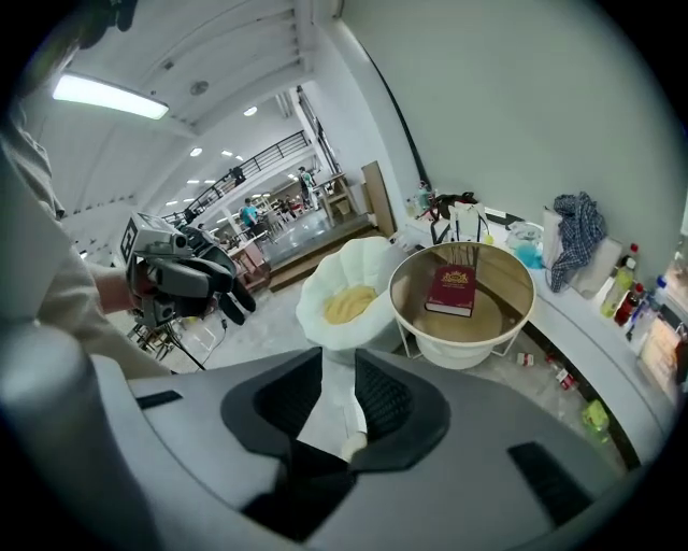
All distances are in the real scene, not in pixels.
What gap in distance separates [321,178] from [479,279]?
9.509ft

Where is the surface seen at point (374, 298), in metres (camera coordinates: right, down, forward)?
(0.225, 0.189, 1.065)

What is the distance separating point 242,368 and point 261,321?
205.7 centimetres

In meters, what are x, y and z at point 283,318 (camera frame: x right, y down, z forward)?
(-0.639, 0.528, 1.707)

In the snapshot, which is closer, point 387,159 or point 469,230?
point 469,230

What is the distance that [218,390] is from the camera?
4.4cm

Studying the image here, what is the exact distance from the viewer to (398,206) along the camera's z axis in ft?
5.374

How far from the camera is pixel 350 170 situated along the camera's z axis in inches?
107.21

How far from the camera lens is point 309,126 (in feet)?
15.844

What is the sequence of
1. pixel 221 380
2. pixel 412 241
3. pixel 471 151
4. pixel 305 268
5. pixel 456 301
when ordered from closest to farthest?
pixel 221 380 → pixel 456 301 → pixel 471 151 → pixel 412 241 → pixel 305 268

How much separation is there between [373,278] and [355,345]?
1.683 ft

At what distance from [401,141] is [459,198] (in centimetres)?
76.4

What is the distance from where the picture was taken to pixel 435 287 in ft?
1.805

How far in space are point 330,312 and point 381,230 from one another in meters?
1.800

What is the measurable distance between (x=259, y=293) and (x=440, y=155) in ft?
9.490

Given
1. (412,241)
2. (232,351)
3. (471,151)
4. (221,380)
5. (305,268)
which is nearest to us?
(221,380)

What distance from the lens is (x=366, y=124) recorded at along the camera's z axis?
127.4 cm

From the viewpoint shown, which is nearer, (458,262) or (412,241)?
(458,262)

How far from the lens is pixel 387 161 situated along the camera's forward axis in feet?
4.392

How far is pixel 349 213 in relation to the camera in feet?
10.643

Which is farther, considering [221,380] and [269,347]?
[269,347]

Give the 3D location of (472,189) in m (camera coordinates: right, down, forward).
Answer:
(0.893, -0.546, 0.860)

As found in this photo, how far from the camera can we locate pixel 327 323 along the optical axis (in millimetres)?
1061
